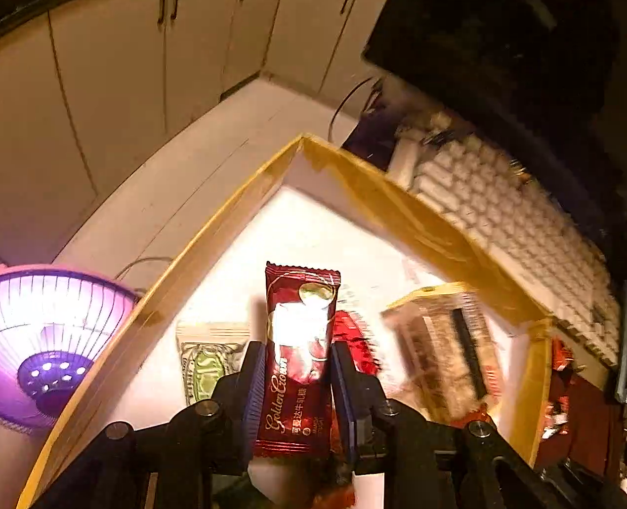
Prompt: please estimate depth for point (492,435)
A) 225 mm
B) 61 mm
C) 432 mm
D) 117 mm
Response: B

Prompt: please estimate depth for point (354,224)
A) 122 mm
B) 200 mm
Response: B

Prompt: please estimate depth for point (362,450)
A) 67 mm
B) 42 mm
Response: A

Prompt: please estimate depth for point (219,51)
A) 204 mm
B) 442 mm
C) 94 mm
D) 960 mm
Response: D

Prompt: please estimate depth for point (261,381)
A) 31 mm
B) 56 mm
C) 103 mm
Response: C

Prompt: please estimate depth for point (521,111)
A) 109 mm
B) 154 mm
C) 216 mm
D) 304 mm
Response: C

